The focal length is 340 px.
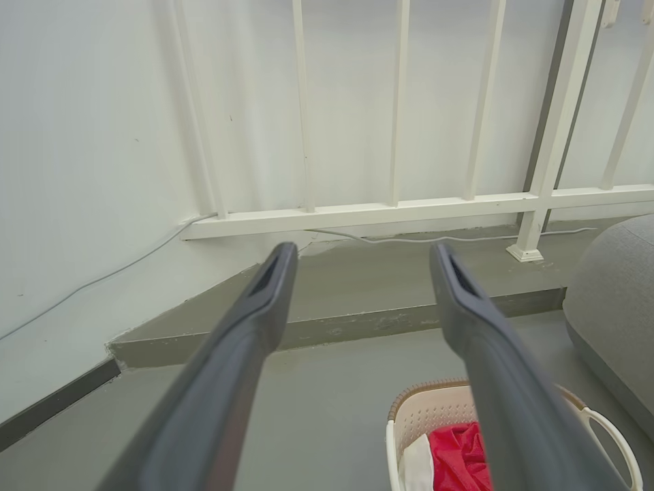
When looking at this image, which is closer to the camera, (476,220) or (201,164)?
(201,164)

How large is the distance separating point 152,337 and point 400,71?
0.727m

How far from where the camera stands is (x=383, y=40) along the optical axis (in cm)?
82.9

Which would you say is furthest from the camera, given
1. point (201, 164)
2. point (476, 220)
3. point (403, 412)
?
point (476, 220)

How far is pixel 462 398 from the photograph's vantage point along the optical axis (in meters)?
0.510

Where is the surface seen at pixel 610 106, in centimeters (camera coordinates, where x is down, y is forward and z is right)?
(-39.2, 85.0, 80.1)

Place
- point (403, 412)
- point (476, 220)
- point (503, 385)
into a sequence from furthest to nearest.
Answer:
point (476, 220) → point (403, 412) → point (503, 385)

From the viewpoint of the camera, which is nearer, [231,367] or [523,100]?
[231,367]

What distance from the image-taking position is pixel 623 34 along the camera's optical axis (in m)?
0.733

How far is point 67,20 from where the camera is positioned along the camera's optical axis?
479mm

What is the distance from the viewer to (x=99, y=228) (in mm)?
606

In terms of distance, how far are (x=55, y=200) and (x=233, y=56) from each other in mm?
428

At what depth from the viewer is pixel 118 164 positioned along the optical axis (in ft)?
1.959

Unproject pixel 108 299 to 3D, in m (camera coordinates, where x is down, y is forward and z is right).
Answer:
(0.102, 0.661, -0.417)

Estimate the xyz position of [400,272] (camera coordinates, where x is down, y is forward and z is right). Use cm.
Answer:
(6.9, 85.8, 19.0)

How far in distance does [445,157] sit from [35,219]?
3.187 feet

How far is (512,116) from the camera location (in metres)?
0.949

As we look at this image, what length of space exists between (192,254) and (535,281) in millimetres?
822

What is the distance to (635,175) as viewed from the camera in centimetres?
87.5

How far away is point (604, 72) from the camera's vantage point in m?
0.800

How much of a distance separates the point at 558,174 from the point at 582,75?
0.389 meters

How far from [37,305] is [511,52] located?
1213mm
